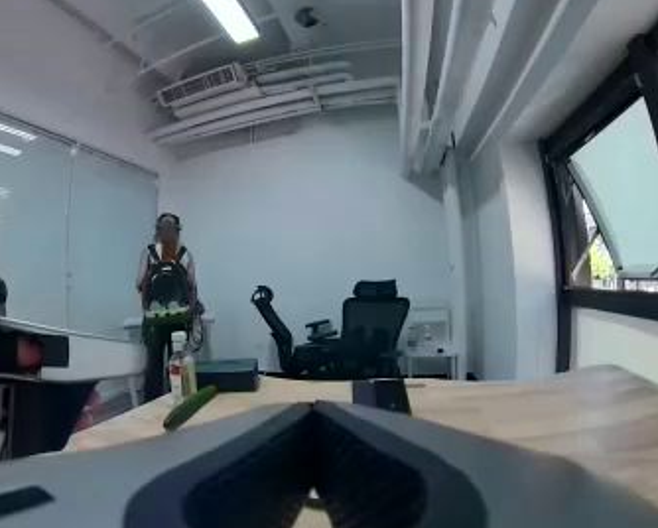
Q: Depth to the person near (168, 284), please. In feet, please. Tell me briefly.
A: Around 5.2 ft.
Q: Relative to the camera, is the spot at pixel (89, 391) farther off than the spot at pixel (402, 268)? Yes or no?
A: No.
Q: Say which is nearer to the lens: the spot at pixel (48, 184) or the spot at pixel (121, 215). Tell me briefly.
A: The spot at pixel (48, 184).
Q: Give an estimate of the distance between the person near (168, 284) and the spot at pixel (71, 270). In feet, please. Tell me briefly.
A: 4.1 ft or so.
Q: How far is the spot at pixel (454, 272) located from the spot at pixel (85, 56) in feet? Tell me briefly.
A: Roughly 12.2 ft in a straight line.
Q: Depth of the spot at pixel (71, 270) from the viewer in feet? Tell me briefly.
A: About 6.5 ft.
